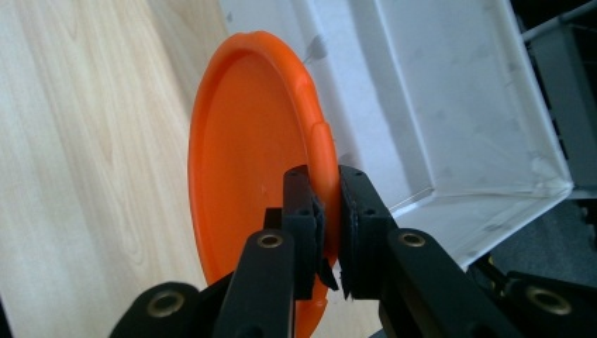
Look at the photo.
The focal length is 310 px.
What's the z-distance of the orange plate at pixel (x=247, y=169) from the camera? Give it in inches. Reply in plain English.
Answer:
7.7 inches from the camera.
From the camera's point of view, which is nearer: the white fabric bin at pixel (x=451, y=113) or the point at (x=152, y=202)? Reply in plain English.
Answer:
Pretty sure it's the point at (x=152, y=202).
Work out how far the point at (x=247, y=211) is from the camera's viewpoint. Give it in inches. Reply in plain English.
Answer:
It's about 7.8 inches away.
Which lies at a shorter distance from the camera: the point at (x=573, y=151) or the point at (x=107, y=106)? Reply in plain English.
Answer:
The point at (x=107, y=106), by the look of it.
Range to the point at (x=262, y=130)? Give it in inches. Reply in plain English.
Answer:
Roughly 7.0 inches.
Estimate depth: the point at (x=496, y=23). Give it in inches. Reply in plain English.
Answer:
Close to 14.6 inches.
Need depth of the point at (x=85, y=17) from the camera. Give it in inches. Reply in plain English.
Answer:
Somewhere near 13.6 inches.
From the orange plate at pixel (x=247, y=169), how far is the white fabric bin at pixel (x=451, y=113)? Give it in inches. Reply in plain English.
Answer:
Roughly 15.1 inches in a straight line.
